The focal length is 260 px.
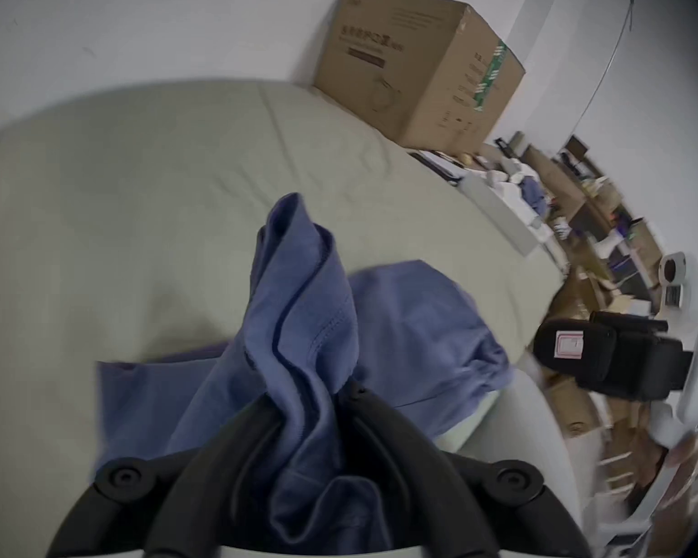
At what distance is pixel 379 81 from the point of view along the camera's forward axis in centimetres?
66.6

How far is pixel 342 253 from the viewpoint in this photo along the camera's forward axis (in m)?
0.319

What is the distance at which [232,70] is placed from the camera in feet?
2.245

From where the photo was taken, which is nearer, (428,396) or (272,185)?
(428,396)

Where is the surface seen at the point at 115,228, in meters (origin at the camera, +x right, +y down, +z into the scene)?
(-0.267, -0.055, 0.210)

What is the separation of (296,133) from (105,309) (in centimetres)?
49.9

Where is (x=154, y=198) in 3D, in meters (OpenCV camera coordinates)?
(-0.249, -0.103, 0.257)

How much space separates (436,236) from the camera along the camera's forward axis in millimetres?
439

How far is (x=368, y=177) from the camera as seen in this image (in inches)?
18.68

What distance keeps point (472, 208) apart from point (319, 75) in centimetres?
85.3

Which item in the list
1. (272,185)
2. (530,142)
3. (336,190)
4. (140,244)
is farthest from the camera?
(530,142)

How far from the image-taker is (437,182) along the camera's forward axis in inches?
24.00

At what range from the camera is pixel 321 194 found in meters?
0.383

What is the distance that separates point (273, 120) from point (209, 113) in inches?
6.06

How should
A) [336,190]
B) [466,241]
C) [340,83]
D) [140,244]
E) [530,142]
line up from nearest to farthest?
[140,244] → [336,190] → [466,241] → [340,83] → [530,142]

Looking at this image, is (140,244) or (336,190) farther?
(336,190)

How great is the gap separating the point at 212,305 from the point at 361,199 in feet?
0.964

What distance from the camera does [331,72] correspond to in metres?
0.807

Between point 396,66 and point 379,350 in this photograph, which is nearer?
point 379,350

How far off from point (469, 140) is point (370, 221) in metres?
0.792

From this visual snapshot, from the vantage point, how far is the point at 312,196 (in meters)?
0.371

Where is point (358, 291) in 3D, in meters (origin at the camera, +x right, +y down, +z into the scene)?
(0.011, 0.014, 0.279)

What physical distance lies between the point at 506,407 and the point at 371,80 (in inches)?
36.59
